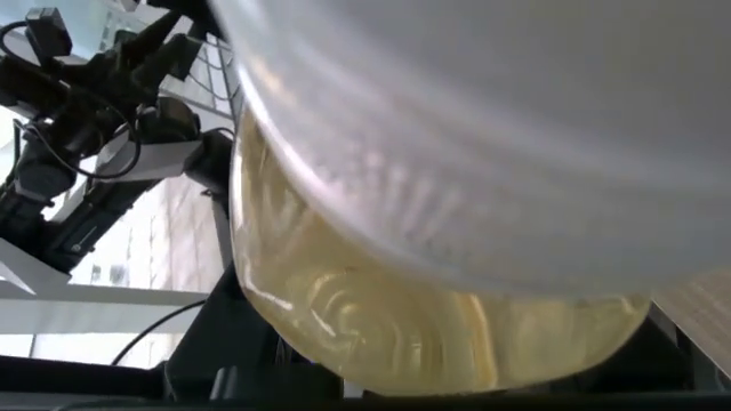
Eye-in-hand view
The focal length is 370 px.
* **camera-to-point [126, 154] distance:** 49.4 centimeters
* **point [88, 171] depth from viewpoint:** 49.6 centimeters
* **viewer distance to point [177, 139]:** 51.9 centimeters
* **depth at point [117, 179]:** 50.0 centimeters
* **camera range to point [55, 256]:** 54.2 centimeters
